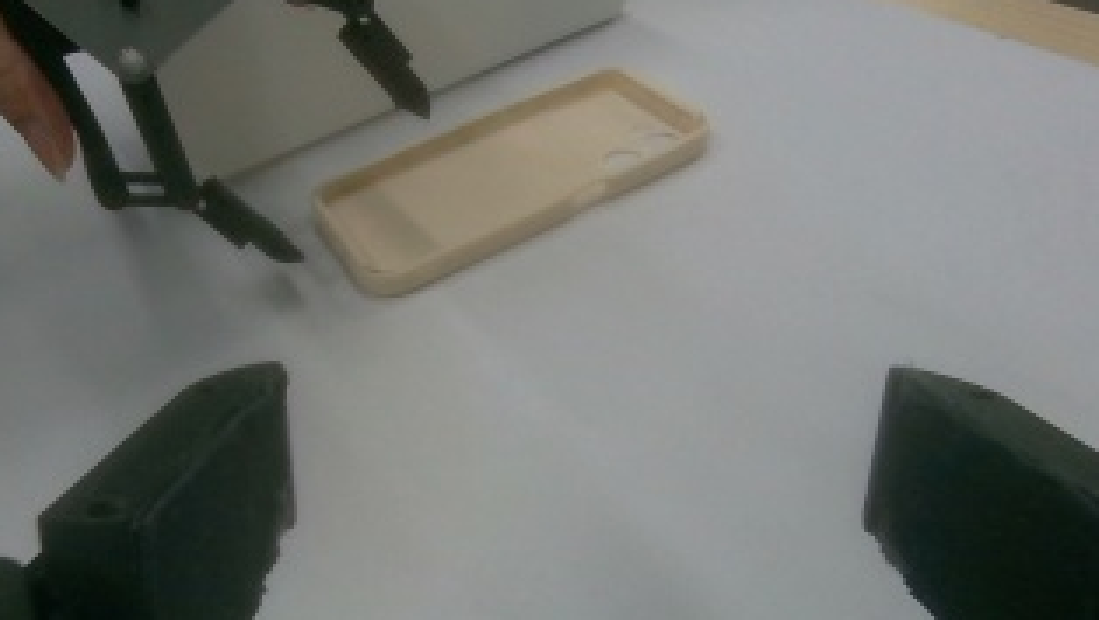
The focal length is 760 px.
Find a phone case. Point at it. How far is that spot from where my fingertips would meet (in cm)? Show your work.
Where the fingertips would meet: at (570, 397), depth ≈ 11.2 cm
Phone case: at (512, 173), depth ≈ 34.2 cm
Ahead = object depth - fingertip depth = 34.2 - 11.2 = 23.0 cm
Right of the fingertips ≈ -0.8 cm
Down from the fingertips ≈ -8.7 cm
Straight-line distance = √(ahead² + right² + down²) = √(23.0² + (-0.8)² + (-8.7)²) = 24.6 cm
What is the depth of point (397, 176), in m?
0.352
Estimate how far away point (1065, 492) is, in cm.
6.8
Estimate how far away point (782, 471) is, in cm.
22.5
